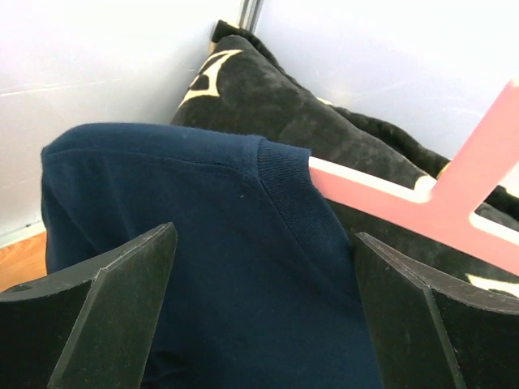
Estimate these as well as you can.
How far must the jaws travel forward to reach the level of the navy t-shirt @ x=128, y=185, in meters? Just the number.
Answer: 0.032
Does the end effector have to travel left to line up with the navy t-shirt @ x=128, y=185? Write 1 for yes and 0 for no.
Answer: 1
